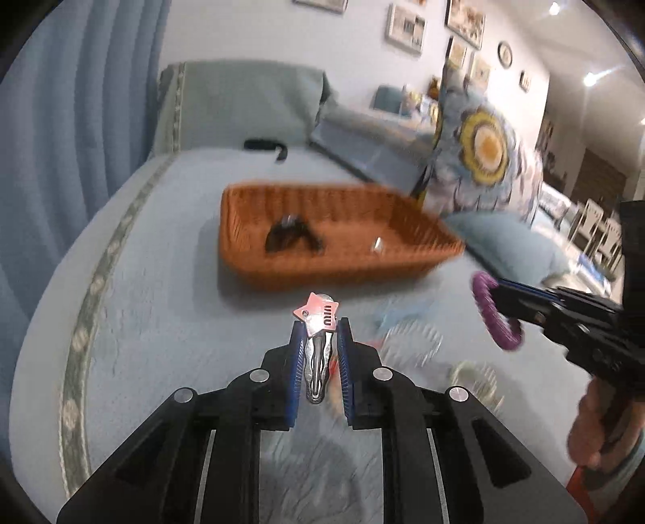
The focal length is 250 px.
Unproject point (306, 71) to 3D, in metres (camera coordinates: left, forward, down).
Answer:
(0.072, 0.931, -0.949)

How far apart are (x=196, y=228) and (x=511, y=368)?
0.464 meters

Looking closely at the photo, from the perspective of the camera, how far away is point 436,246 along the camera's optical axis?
319 mm

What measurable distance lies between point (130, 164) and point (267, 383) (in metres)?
0.993

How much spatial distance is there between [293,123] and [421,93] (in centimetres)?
102.4

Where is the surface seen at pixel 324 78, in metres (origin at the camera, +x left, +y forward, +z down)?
(-0.015, 1.011, -0.968)

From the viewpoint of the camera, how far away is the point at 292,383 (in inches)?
3.15

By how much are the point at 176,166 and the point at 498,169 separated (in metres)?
0.900

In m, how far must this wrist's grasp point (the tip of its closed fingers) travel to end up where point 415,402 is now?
0.073

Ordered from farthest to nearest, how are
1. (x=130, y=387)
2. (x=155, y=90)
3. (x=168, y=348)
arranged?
1. (x=155, y=90)
2. (x=168, y=348)
3. (x=130, y=387)

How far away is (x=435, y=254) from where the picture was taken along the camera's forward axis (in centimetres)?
25.7

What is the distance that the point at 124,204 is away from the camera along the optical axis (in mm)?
385

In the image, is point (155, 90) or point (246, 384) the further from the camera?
point (155, 90)

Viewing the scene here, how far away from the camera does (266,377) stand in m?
0.081

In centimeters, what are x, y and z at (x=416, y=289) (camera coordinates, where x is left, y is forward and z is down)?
(-12.1, 30.1, 2.9)

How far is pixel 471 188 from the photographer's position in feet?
1.504

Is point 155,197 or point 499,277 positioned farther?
point 155,197

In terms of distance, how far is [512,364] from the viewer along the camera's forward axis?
216mm

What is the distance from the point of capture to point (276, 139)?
1.015 meters

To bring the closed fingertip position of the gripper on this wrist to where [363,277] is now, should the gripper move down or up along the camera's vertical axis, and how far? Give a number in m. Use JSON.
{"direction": "up", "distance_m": 0.022}

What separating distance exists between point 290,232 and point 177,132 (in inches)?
38.50

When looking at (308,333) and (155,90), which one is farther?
(155,90)

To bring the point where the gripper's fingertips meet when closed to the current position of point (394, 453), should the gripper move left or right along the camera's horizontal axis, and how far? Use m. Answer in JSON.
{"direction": "right", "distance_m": 0.019}

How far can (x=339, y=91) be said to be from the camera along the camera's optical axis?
3.807ft

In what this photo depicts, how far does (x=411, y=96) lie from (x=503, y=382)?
1390mm

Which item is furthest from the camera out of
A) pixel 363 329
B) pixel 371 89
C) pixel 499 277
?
pixel 371 89

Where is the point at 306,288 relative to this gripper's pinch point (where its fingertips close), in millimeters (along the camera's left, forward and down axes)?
(16, 133, -11)
